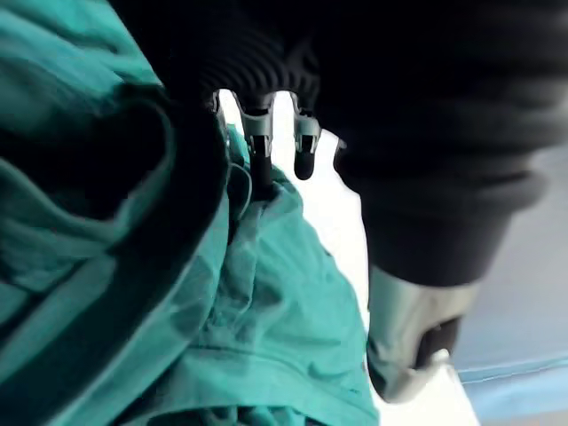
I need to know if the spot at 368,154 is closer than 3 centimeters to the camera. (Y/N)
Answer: N.
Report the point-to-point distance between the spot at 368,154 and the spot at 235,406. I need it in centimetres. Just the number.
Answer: 9.6
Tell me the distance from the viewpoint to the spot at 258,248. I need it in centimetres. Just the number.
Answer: 13.0
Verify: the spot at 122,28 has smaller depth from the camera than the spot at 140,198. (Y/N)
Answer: N.
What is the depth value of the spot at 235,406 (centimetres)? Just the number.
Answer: 9.6
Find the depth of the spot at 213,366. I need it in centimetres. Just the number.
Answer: 9.8
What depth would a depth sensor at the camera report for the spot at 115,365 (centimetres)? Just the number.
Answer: 8.3
